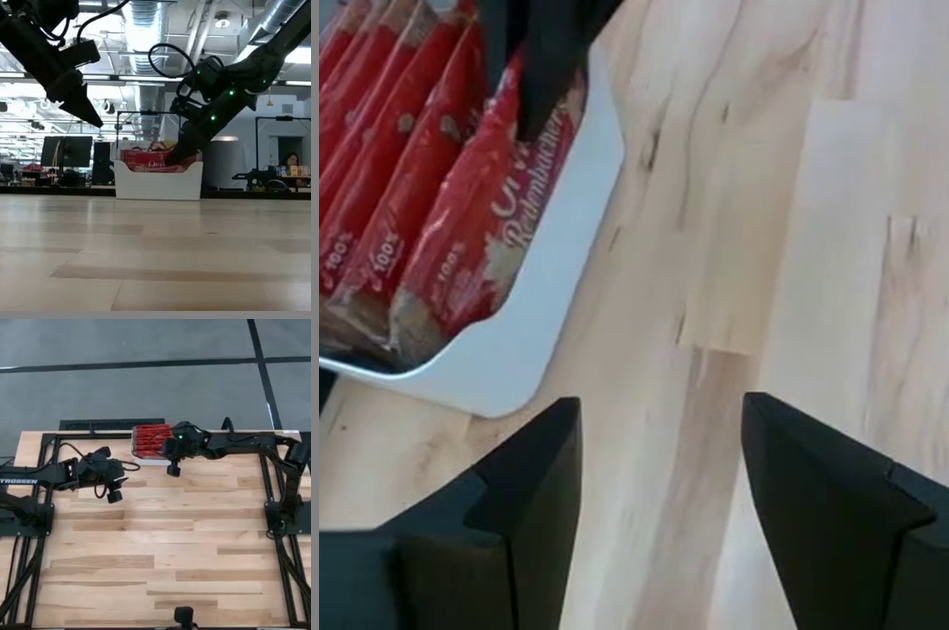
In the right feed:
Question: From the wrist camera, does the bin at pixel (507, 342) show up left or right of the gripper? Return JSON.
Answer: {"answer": "left"}

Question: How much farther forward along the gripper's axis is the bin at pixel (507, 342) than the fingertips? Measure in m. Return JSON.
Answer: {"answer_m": 0.125}

